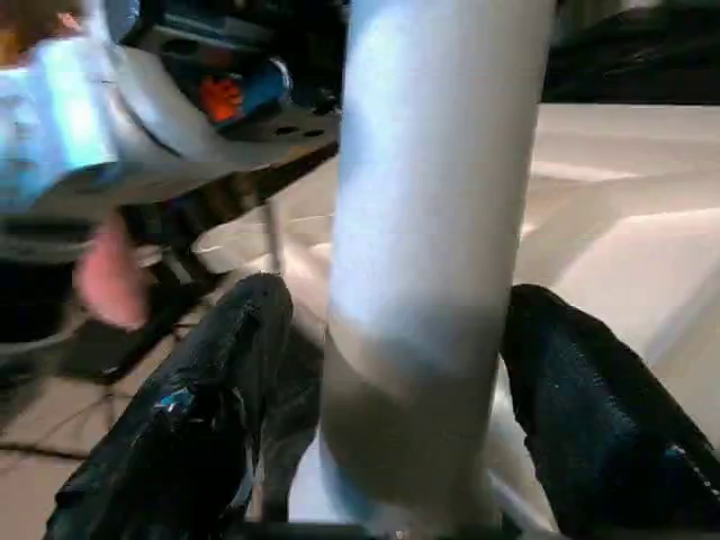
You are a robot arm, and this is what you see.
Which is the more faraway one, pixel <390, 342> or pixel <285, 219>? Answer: pixel <285, 219>
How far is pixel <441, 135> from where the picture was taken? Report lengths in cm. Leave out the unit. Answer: 7.5
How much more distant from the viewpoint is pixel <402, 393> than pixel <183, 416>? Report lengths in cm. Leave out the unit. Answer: 2.3
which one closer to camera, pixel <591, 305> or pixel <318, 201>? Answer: pixel <591, 305>
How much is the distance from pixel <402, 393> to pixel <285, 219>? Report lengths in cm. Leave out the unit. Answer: 43.7
